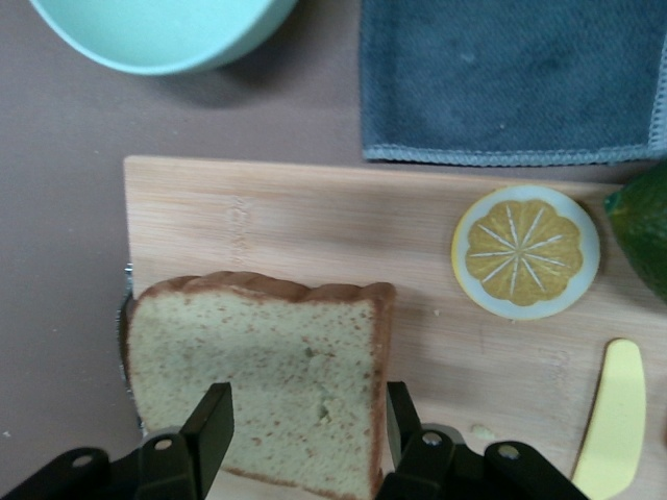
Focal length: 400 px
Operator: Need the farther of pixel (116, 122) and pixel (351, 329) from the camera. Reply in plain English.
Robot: pixel (116, 122)
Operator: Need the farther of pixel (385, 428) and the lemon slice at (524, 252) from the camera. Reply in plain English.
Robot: pixel (385, 428)
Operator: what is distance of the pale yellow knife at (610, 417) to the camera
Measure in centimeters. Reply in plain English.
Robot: It's about 17.6 cm away.
